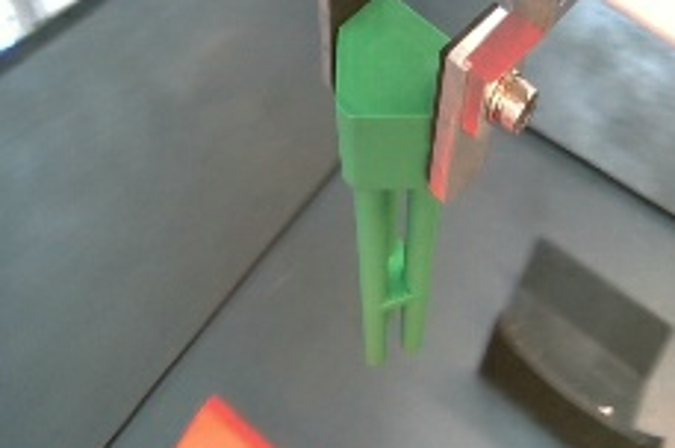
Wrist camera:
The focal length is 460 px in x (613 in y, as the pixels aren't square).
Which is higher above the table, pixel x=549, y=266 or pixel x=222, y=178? It's pixel x=222, y=178.
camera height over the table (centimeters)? The camera is at 37.7 cm.
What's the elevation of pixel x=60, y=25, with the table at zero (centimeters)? It's 16.5 cm up.
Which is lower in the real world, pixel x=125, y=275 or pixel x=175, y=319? Pixel x=175, y=319 is lower.
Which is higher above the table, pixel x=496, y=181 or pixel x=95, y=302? Pixel x=95, y=302 is higher.
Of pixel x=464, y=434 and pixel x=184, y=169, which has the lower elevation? It's pixel x=464, y=434.
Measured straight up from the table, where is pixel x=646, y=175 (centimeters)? Its height is 2.0 cm.
